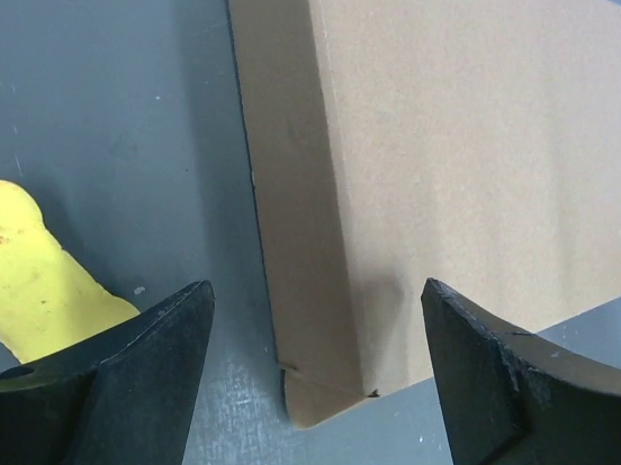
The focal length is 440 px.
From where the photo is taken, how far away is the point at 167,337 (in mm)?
107

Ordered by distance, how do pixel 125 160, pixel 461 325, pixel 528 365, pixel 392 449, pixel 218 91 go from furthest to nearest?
pixel 392 449
pixel 218 91
pixel 125 160
pixel 461 325
pixel 528 365

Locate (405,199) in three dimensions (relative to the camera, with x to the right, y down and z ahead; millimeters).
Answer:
(35, -12, 162)

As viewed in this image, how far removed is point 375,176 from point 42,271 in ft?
0.371

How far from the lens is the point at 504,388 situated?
0.273ft

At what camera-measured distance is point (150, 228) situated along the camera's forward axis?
17.4 centimetres

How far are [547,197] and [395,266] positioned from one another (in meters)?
0.111

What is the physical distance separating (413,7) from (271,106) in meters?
0.070

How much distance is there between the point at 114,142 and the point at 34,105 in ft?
0.094

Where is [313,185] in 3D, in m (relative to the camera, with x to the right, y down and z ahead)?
(0.001, -0.017, 0.158)

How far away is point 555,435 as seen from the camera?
0.066 m

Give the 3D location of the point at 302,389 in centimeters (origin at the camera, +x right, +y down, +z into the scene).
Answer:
(-0.4, 6.6, 18.3)

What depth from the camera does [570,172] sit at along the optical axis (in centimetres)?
23.3

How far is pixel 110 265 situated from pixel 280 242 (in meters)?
0.066

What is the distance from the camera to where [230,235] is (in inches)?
7.57

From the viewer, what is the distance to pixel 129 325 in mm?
103

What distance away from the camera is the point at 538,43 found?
22.8 cm

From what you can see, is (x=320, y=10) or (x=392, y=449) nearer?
(x=320, y=10)

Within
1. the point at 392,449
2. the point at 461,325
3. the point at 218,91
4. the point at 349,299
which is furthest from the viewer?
the point at 392,449

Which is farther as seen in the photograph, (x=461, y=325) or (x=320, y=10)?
(x=320, y=10)

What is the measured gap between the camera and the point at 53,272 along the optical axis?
0.454 feet

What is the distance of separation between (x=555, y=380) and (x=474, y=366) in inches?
1.34
